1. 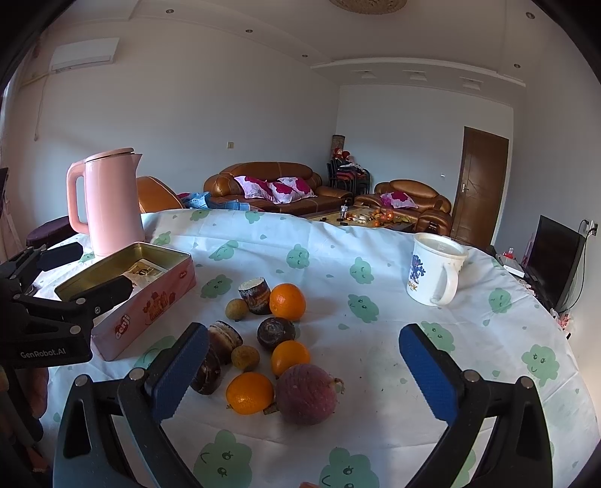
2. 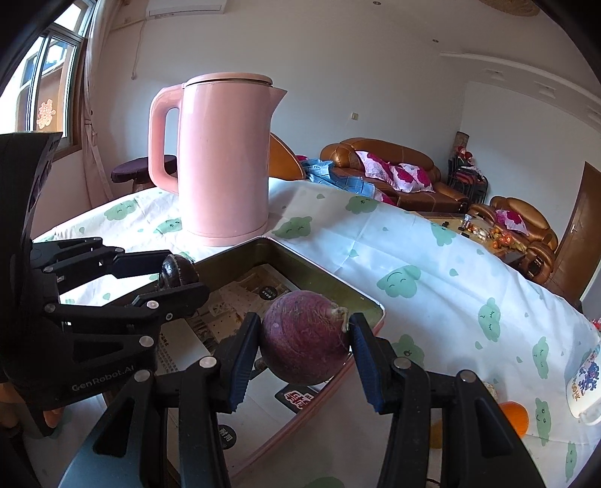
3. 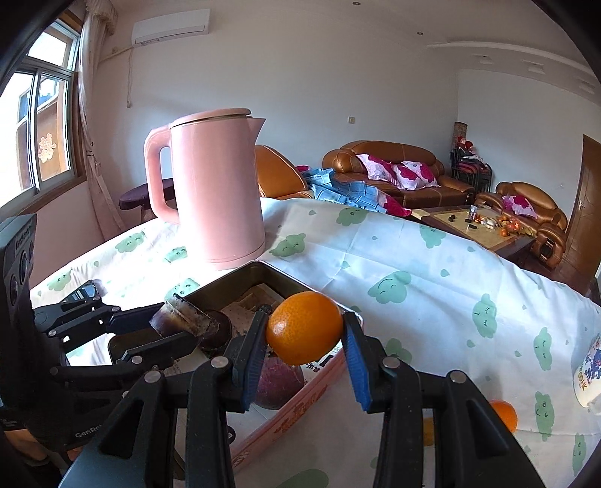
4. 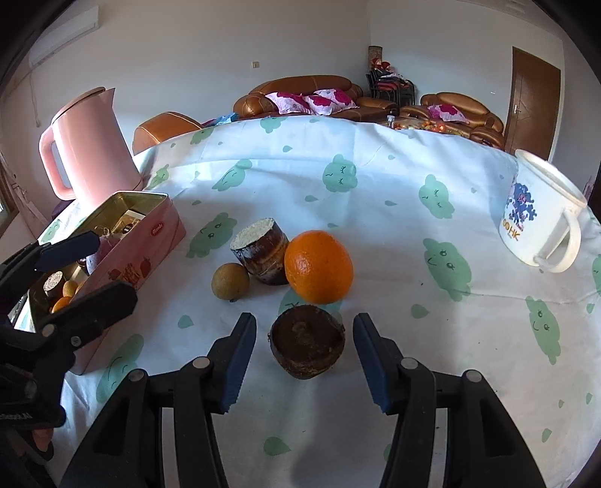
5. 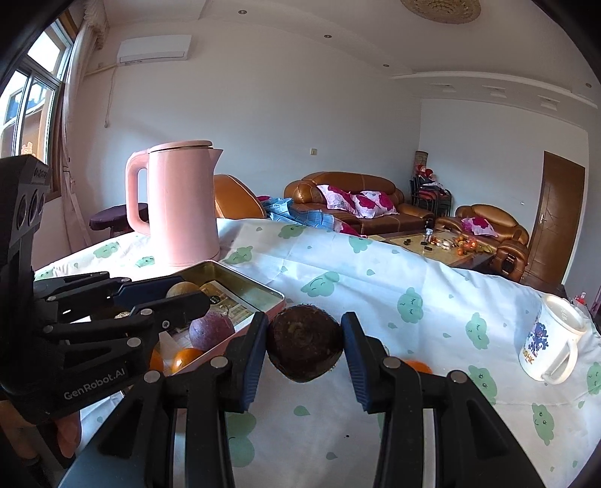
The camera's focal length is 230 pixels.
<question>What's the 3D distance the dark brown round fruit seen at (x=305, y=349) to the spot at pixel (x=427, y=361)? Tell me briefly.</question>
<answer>Best guess: 0.200 m.</answer>
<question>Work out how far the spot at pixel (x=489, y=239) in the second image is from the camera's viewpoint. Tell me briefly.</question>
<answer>1.394 m, roughly.</answer>
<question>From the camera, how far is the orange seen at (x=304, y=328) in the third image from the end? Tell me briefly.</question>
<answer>Approximately 0.100 m.</answer>
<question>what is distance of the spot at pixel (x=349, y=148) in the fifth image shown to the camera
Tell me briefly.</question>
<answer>Around 3.022 m.</answer>
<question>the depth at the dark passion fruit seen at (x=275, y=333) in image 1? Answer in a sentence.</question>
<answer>It's about 0.229 m away.</answer>
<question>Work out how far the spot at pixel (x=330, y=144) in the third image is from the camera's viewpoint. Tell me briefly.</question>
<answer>About 2.495 m.</answer>
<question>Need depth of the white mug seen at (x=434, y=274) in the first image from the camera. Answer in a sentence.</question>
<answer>Its depth is about 0.305 m.</answer>
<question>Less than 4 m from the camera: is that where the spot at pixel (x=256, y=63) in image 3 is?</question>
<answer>Yes.</answer>
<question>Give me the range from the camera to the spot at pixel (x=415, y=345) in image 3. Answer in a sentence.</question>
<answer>Its depth is about 0.214 m.</answer>
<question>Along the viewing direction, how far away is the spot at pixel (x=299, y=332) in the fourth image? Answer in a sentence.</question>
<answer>The depth is 0.114 m.</answer>
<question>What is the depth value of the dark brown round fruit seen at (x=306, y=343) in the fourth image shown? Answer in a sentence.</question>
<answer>It's about 0.111 m away.</answer>
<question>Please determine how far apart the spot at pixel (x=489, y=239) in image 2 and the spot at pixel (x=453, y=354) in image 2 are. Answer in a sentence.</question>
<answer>They're about 1.811 m apart.</answer>
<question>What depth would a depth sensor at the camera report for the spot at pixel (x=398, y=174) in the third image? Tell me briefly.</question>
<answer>2.266 m or so.</answer>
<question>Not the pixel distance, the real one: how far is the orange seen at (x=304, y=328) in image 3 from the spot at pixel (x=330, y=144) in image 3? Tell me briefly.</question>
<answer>Looks like 2.786 m.</answer>
